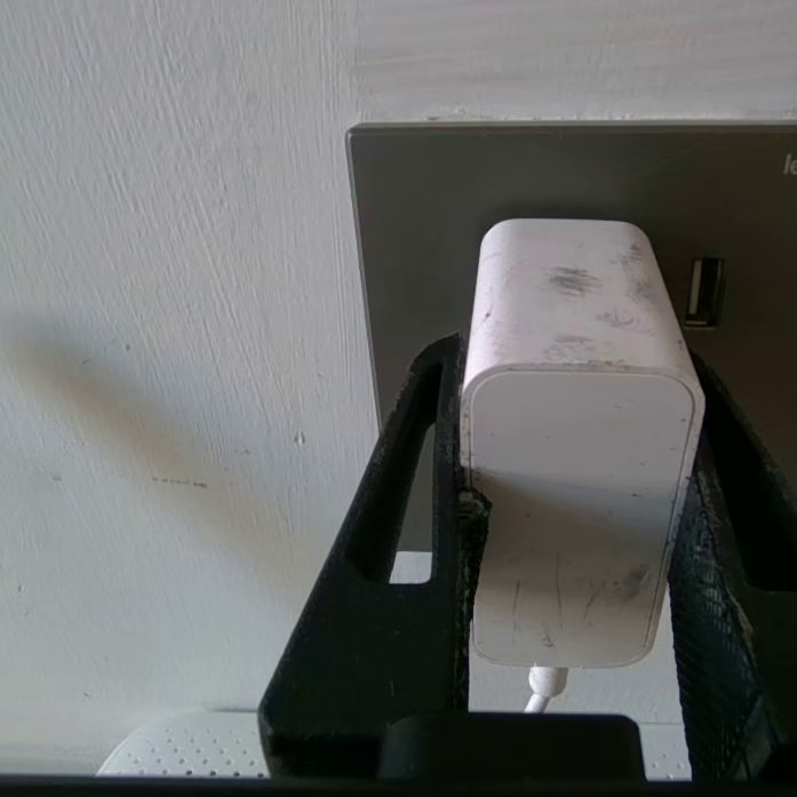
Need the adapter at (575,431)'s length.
About 0.066m

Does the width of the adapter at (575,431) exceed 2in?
No

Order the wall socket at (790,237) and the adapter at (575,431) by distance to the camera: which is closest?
The adapter

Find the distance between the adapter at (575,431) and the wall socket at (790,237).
About 0.053m

